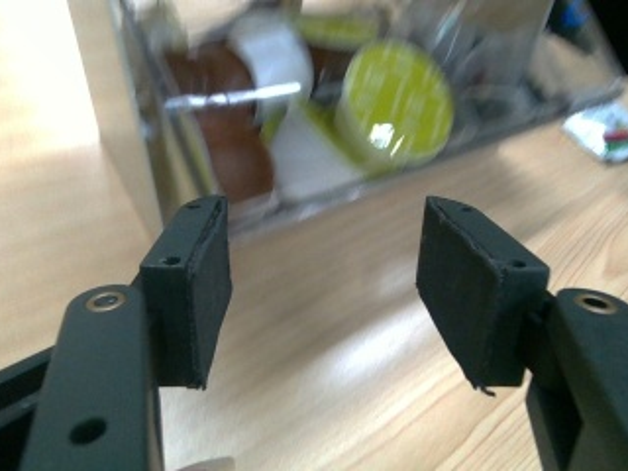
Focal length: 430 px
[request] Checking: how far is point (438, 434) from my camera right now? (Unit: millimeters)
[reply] 185mm.
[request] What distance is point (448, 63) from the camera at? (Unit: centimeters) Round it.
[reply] 24cm.
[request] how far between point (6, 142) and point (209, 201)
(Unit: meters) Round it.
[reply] 0.22m.
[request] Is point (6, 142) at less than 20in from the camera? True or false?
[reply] True.
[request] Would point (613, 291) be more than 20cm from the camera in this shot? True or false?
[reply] True.
